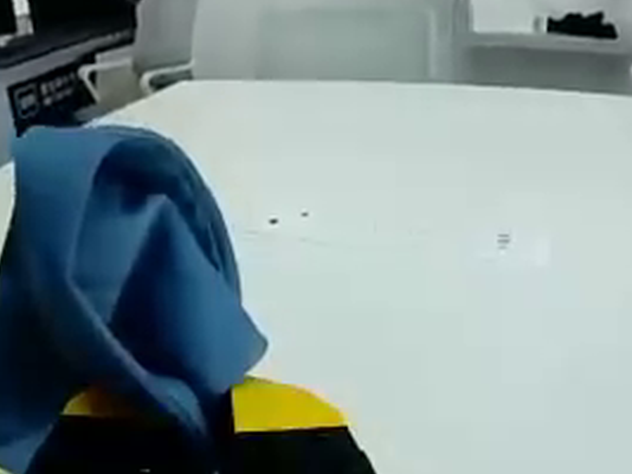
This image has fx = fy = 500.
From the viewpoint of this photo, the point at (618, 261) is 15.9 inches away.
From the lens, the point at (145, 311) is about 3.8 inches away.
The z-distance from the camera to the point at (495, 212) is 19.7 inches.
